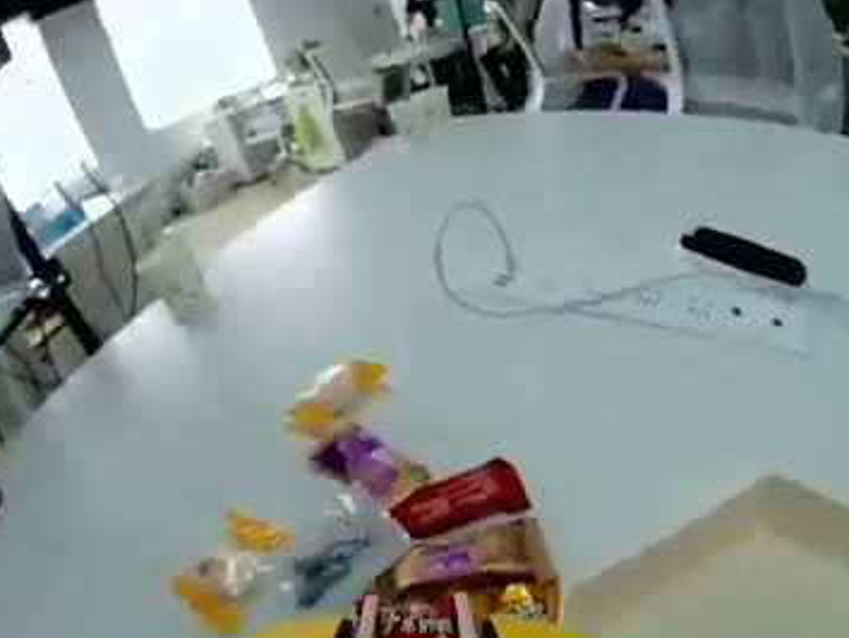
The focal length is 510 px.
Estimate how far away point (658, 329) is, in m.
0.338
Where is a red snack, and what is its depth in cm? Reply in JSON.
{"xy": [488, 490], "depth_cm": 26.7}
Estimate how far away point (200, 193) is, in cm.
397.2
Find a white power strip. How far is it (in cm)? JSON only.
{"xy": [715, 310], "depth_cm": 33.5}
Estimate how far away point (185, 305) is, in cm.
56.4
